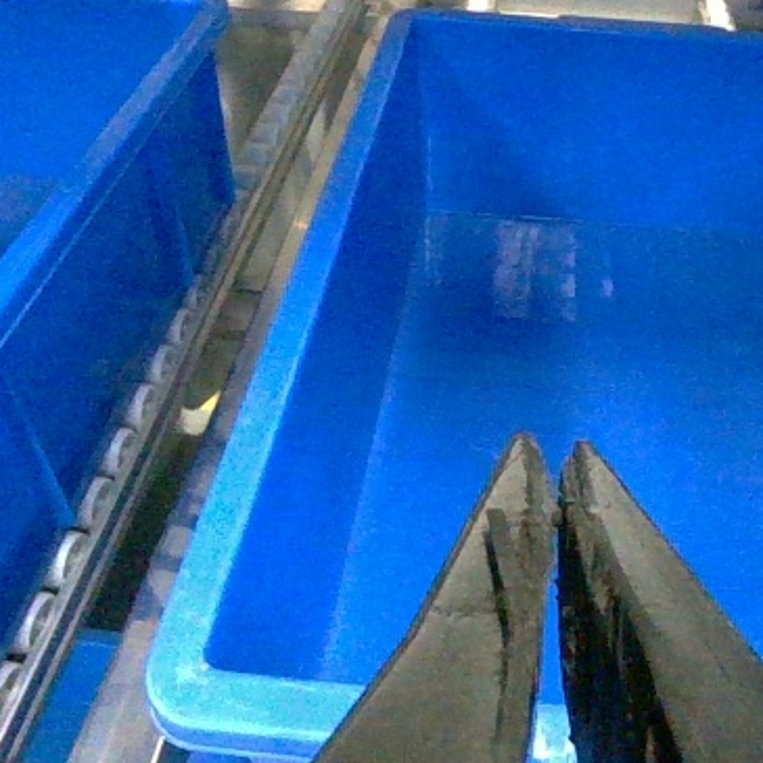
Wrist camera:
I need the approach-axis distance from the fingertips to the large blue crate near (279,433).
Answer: about 0.172 metres
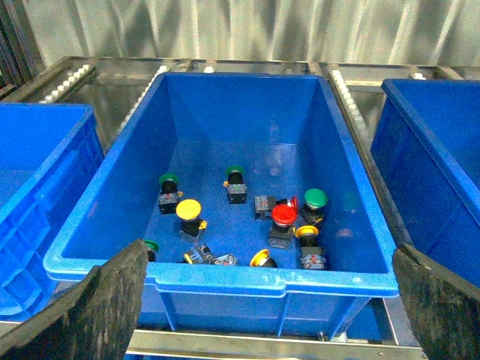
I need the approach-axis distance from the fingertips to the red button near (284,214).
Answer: about 0.325 metres
